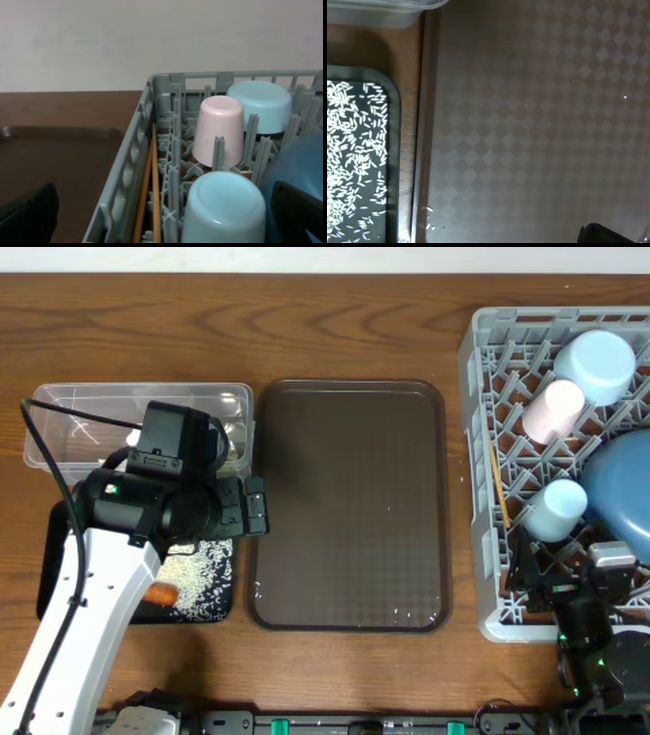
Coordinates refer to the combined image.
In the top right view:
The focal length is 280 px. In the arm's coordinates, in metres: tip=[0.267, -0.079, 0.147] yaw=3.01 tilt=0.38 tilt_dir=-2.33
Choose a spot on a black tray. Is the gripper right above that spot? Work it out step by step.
Black tray: at (390, 184)
Going straight down, the gripper lands at: (407, 154)
Error right in the image ≈ -0.016 m
Error up in the image ≈ -0.027 m
Image right, in the arm's axes = (cos(yaw), sin(yaw)) = (cos(3.01), sin(3.01)) = (-0.991, 0.131)
Image up, in the arm's axes = (-sin(yaw), cos(yaw)) = (-0.131, -0.991)
Move = error right · image right + error up · image up = -0.016 · (-0.991, 0.131) + (-0.027) · (-0.131, -0.991) = (0.019, 0.025) m
New position = tip + move = (0.267, -0.079) + (0.019, 0.025) = (0.286, -0.054) m
Distance to move = √(0.019² + 0.025²) = 0.031 m
Lined up (within 0.02 m)? 0.031 ≥ 0.02, so no
